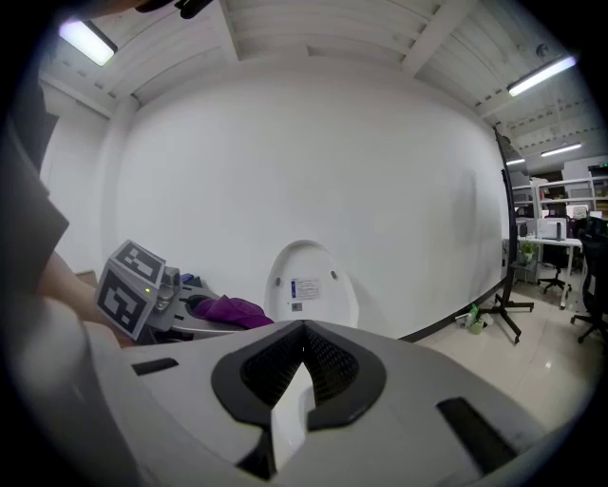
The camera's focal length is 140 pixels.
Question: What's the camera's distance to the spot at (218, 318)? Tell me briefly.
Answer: It's 6.4in away.

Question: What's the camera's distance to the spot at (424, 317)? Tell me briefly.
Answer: It's 33.3in away.

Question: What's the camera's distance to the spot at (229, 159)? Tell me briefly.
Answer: It's 27.5in away.

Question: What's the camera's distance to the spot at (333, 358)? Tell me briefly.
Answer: It's 2.6in away.

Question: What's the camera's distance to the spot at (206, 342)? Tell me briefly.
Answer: It's 2.2in away.

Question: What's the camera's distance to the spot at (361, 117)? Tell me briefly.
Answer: It's 33.5in away.

